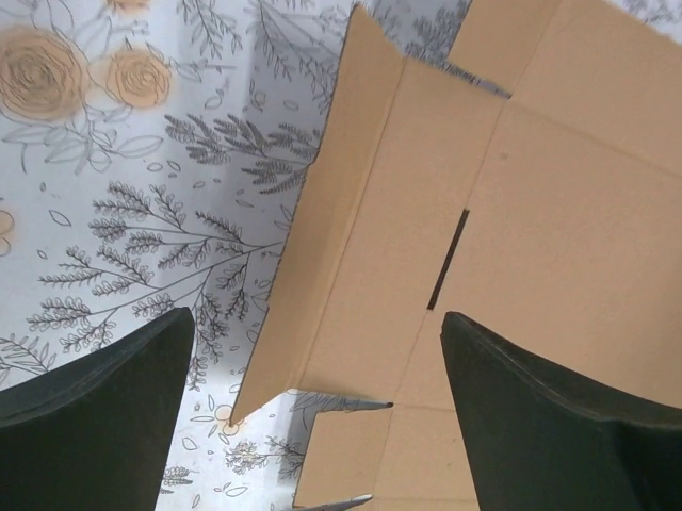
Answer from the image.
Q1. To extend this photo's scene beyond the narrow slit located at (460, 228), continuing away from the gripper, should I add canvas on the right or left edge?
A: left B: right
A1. B

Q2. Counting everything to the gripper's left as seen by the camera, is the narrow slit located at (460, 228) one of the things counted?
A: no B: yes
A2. A

